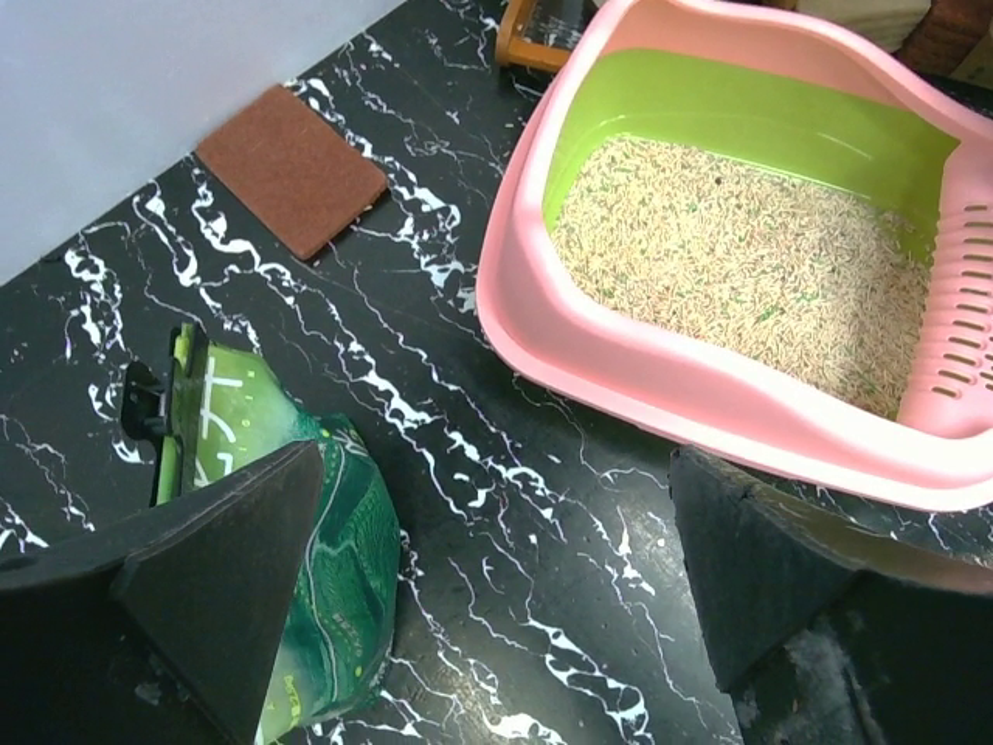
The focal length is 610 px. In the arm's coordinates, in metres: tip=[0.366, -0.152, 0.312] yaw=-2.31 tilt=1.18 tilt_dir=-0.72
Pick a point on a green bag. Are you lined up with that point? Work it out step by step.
Green bag: pixel (233, 412)
Spot straight below the gripper: (513, 532)
Gap right in the picture ≈ -0.140 m
Gap up in the picture ≈ 0.048 m
Picture right, in the arm's axes = (cos(yaw), sin(yaw)) = (cos(-2.31), sin(-2.31)) = (-0.674, -0.739)
Picture up, in the arm's axes = (-sin(yaw), cos(yaw)) = (0.739, -0.674)
Move = gap right * picture right + gap up * picture up = -0.140 * (-0.674, -0.739) + 0.048 * (0.739, -0.674) = (0.130, 0.071) m
Goal = tip + move = (0.366, -0.152) + (0.130, 0.071) = (0.496, -0.081) m
Distance to move = sqrt(0.130^2 + 0.071^2) = 0.148 m
Lined up (within 0.02 m)? 0.148 >= 0.02, so no
